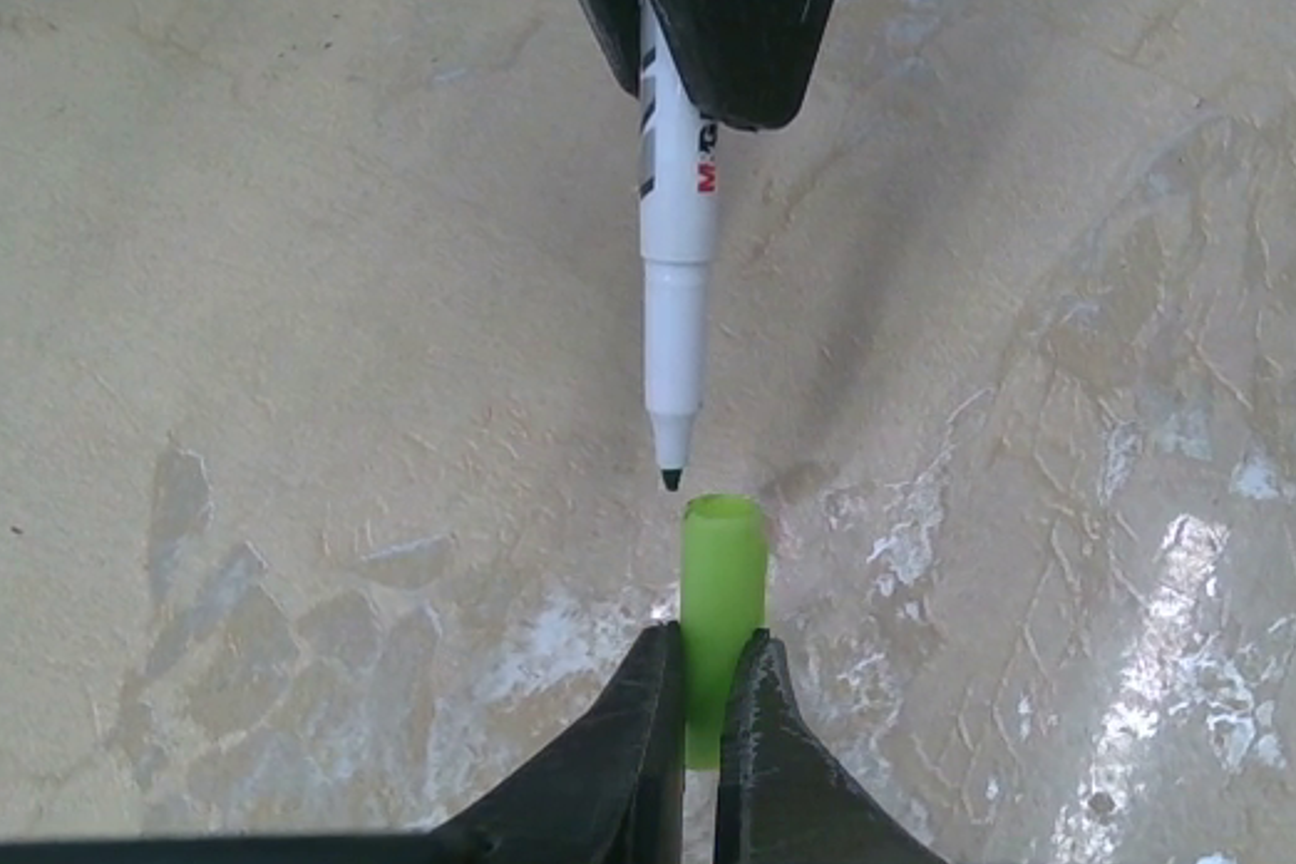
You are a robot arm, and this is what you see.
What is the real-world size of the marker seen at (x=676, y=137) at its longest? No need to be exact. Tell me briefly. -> In real life, the marker seen at (x=676, y=137) is about 2 in long.
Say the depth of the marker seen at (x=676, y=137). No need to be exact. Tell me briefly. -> The depth of the marker seen at (x=676, y=137) is 5 in.
